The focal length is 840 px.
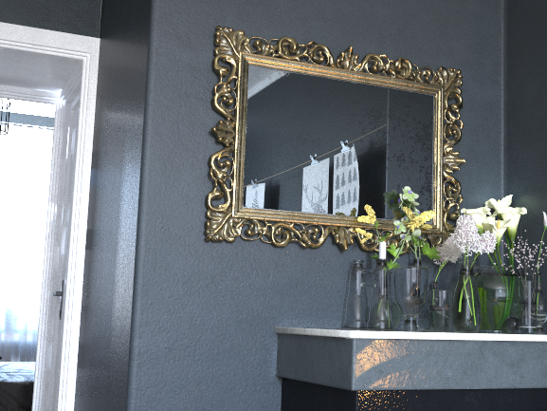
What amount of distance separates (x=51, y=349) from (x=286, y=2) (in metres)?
2.51

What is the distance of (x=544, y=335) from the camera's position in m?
2.68

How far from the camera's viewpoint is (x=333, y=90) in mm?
3167

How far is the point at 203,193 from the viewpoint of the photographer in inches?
117

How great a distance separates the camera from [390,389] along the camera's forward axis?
247cm

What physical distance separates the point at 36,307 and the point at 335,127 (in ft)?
18.7

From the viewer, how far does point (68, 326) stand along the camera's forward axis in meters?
3.84

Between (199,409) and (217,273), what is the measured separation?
0.46m

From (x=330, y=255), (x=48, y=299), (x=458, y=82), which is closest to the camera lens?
(x=330, y=255)

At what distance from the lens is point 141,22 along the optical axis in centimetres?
312

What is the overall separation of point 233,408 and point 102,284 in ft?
2.68

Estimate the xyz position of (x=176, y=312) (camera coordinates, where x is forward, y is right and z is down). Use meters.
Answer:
(2.88, -0.32, 0.36)

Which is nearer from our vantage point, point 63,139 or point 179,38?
point 179,38

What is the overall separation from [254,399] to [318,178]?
2.69 feet

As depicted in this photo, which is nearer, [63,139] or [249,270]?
[249,270]

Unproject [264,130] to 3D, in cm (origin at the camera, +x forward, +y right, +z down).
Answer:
(305, -3, -27)

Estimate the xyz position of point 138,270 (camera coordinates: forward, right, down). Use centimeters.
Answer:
(285, -45, 22)

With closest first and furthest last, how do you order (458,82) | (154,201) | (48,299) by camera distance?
(154,201) → (458,82) → (48,299)

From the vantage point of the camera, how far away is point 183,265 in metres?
2.91

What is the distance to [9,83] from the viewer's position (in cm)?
471

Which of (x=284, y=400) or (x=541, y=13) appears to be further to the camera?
(x=541, y=13)

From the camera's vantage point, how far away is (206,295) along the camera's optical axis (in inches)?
115

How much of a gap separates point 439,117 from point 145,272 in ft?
4.31
